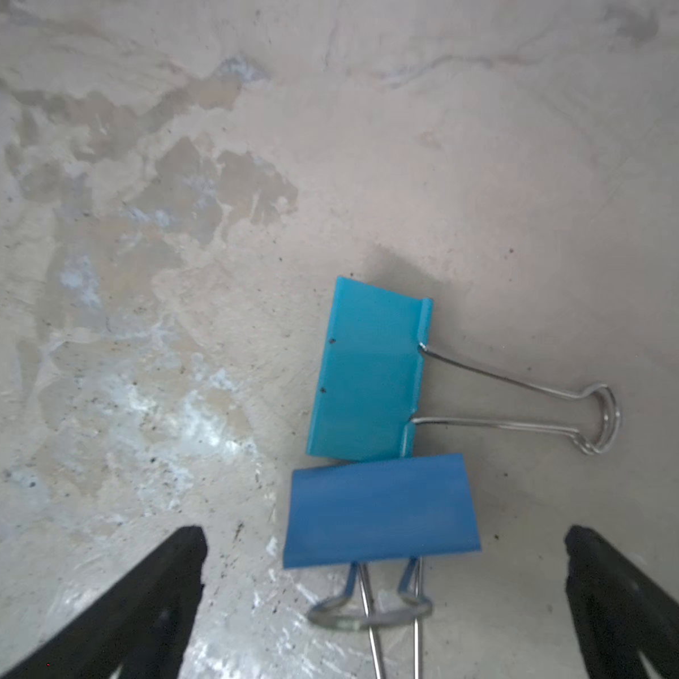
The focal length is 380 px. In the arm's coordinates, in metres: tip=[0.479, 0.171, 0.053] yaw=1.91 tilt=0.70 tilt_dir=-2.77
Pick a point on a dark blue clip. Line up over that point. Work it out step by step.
Dark blue clip: pixel (378, 509)
Going straight down, the gripper lands at: (387, 547)
Error right in the image ≈ -0.002 m
Error up in the image ≈ 0.008 m
Image right, in the arm's axes = (cos(yaw), sin(yaw)) = (cos(1.91), sin(1.91)) = (-0.333, 0.943)
Image up, in the arm's axes = (-sin(yaw), cos(yaw)) = (-0.943, -0.333)
Move = error right × image right + error up × image up = -0.002 × (-0.333, 0.943) + 0.008 × (-0.943, -0.333) = (-0.007, -0.005) m
Goal = tip + move = (0.479, 0.171) + (-0.007, -0.005) = (0.472, 0.166) m
Length of the move = √((-0.007)² + (-0.005)²) = 0.009 m
Already lined up (within 0.02 m)? 0.009 < 0.02, so yes
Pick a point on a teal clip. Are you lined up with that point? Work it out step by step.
Teal clip: pixel (363, 371)
Going straight down, the gripper lands at: (387, 547)
Error right in the image ≈ -0.007 m
Error up in the image ≈ 0.045 m
Image right, in the arm's axes = (cos(yaw), sin(yaw)) = (cos(1.91), sin(1.91)) = (-0.333, 0.943)
Image up, in the arm's axes = (-sin(yaw), cos(yaw)) = (-0.943, -0.333)
Move = error right × image right + error up × image up = -0.007 × (-0.333, 0.943) + 0.045 × (-0.943, -0.333) = (-0.040, -0.022) m
Goal = tip + move = (0.479, 0.171) + (-0.040, -0.022) = (0.439, 0.149) m
Length of the move = √((-0.040)² + (-0.022)²) = 0.046 m
Lined up (within 0.02 m)? 0.046 ≥ 0.02, so no
